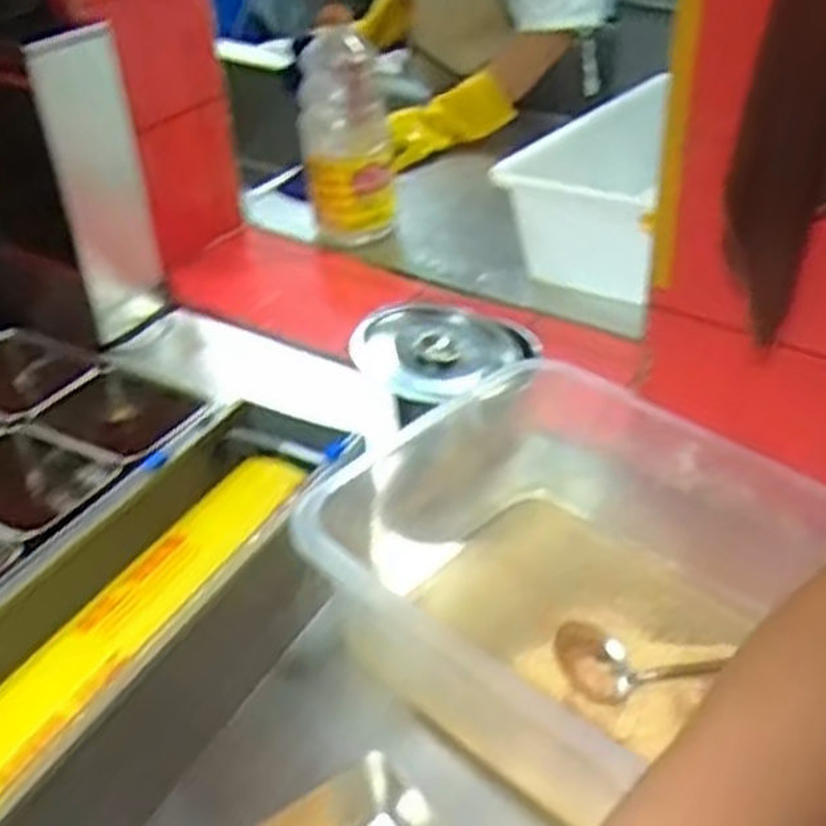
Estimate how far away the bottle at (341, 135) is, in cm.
128.7
